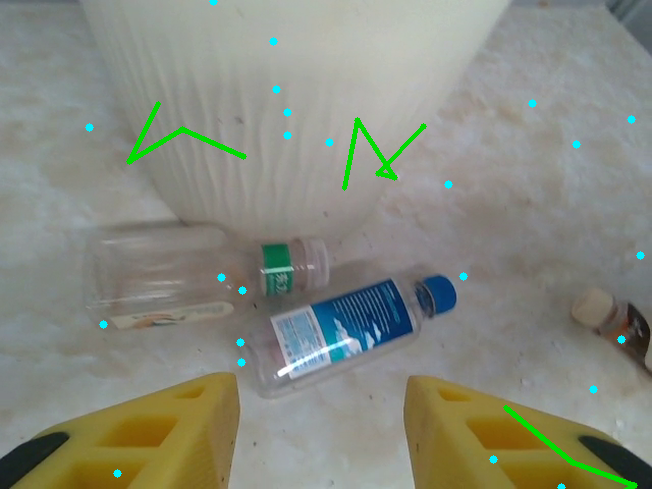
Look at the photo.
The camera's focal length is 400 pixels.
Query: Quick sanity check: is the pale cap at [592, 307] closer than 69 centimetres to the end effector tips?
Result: yes
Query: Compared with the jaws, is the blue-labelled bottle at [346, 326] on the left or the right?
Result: right
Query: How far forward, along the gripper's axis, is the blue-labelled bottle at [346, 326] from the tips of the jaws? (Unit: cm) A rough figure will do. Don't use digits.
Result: fourteen centimetres
